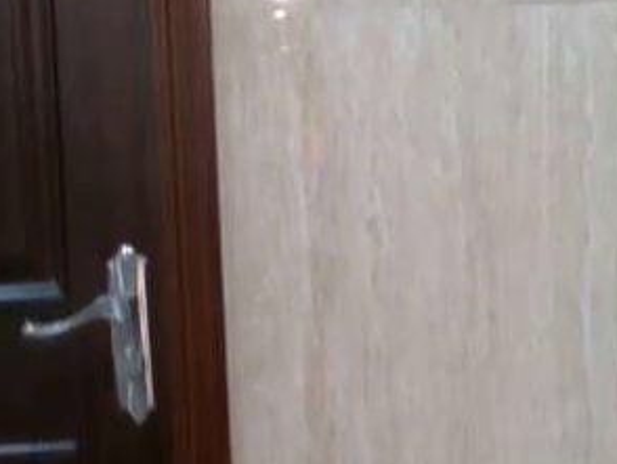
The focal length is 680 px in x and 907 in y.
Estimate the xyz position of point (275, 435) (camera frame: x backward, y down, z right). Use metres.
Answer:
(-0.691, 0.156, -0.034)

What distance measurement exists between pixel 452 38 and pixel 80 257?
0.45 meters

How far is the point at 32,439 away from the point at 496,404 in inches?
20.72

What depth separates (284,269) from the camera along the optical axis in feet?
2.26

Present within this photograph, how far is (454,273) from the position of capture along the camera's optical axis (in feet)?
2.27

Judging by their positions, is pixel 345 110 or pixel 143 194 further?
pixel 143 194

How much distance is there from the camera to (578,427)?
0.70 meters

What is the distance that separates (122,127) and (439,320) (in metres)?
0.39

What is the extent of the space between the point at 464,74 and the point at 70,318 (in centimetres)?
48.1

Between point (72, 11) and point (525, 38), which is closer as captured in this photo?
point (525, 38)

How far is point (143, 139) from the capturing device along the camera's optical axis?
0.78m

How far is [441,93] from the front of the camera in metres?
0.69

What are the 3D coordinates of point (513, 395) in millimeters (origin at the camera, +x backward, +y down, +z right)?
(-696, 128, 213)

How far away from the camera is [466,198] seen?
27.18 inches

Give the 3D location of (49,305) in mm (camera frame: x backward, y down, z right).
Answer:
(-783, 63, -296)

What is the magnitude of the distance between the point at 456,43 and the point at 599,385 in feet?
1.00

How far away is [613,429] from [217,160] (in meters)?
0.46

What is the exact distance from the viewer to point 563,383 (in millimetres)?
698

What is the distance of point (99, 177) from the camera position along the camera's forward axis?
779mm

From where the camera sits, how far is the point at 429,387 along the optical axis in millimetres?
694

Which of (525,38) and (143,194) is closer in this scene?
(525,38)
